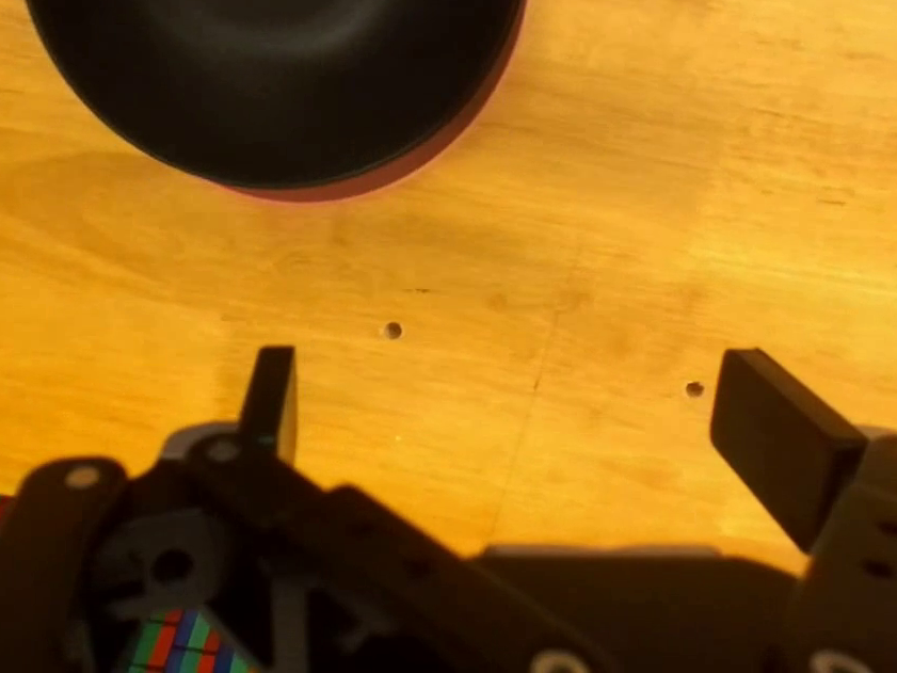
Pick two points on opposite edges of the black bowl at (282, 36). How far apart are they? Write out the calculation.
Real size ≈ 17.2 cm
Opposite edges: (49, 51), (509, 51)
Size in the image = 509 − 49 = 460 px
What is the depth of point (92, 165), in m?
0.382
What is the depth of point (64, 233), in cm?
39.7
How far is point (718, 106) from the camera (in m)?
0.351
